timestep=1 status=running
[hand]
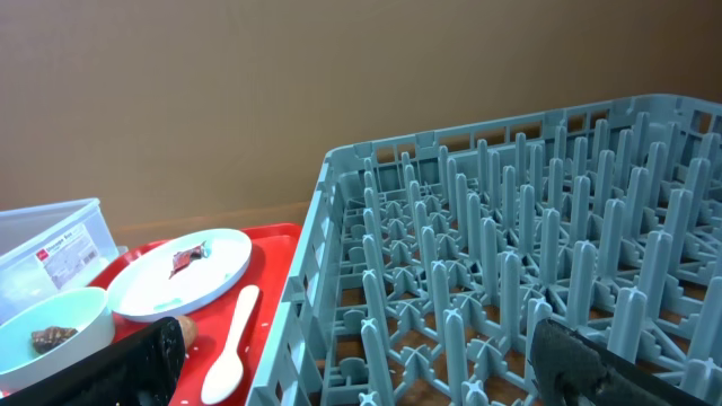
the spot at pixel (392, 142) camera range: 54.9 centimeters
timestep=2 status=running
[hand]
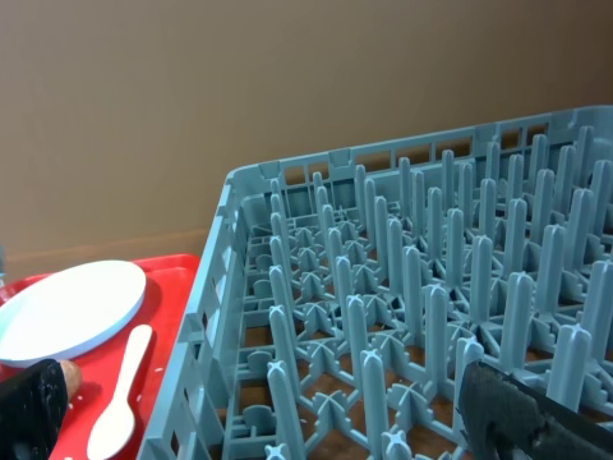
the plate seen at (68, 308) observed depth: 46.9 centimeters
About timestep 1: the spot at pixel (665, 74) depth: 52.7 centimeters
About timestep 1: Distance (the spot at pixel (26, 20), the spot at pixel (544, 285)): 79.7 centimeters
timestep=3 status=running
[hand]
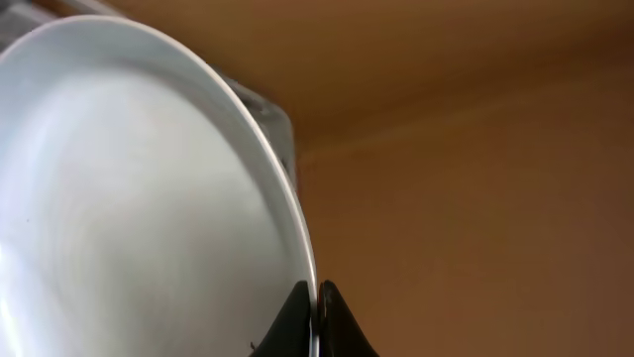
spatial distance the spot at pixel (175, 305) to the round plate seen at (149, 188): 5.3 centimeters
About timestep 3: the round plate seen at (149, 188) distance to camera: 14.1 centimeters
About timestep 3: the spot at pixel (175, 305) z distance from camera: 14.1 centimeters
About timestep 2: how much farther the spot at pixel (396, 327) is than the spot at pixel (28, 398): 28.8 centimeters
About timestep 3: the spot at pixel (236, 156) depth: 12.9 centimeters
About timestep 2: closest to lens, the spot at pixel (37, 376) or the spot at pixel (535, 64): The spot at pixel (37, 376)
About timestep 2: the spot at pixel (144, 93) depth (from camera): 55.1 centimeters
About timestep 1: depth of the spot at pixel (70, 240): 48.4 centimeters
